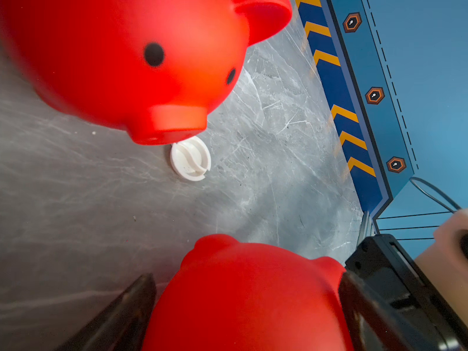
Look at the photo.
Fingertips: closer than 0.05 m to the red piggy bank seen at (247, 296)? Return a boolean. true
